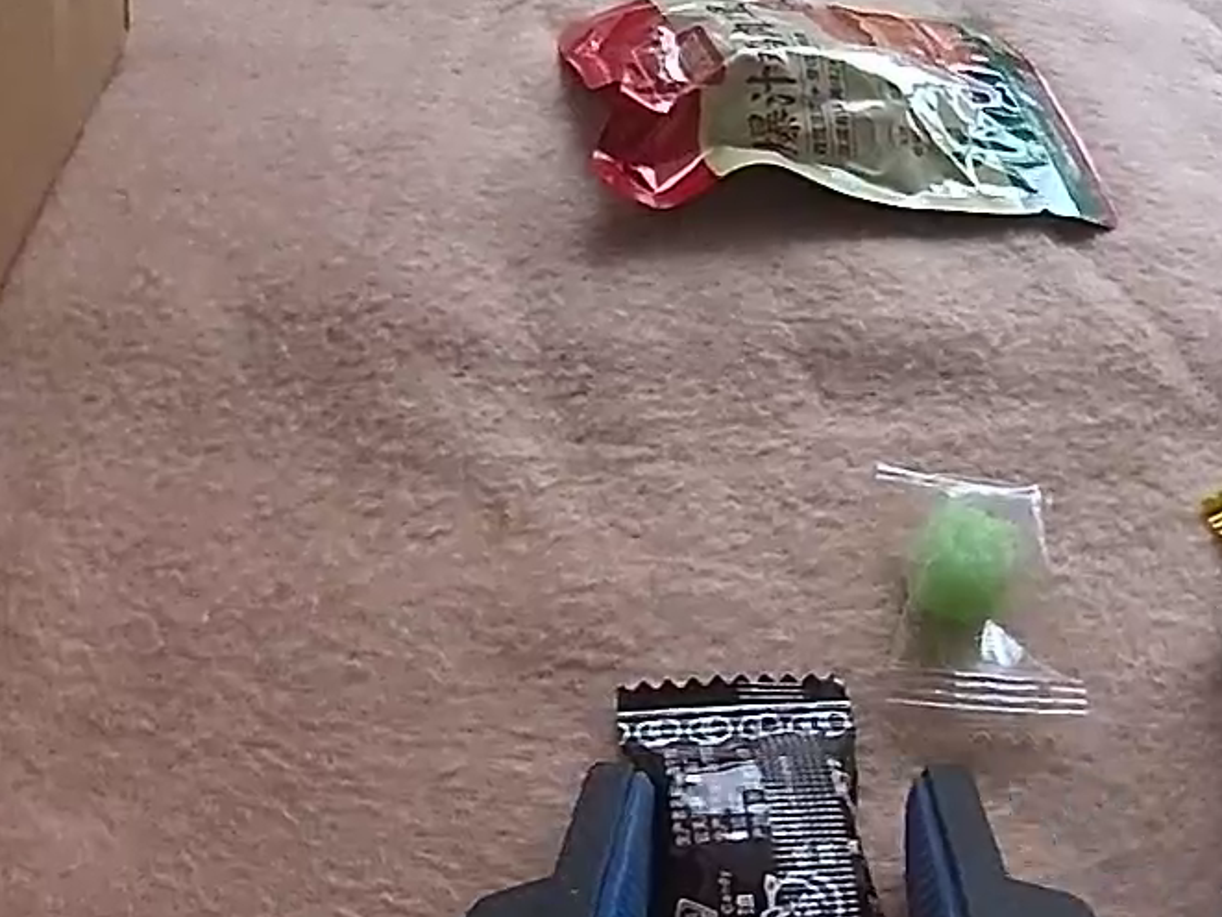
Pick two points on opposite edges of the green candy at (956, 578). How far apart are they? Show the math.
True size ≈ 1.6 cm
Edges: (937, 622), (986, 510)
Size in the image = sqrt((986 - 937)^2 + (622 - 510)^2) = 122 px
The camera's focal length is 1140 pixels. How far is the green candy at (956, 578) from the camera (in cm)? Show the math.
Depth = focal length * true size / size in the image = 1140 * 1.6 / 122 = 15.0 cm
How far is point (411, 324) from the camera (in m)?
0.16
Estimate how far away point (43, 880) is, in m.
0.11
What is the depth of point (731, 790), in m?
0.12
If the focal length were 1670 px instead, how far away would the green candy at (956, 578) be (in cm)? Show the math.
Depth = focal length * true size / size in the image = 1670 * 1.6 / 122 = 21.9 cm
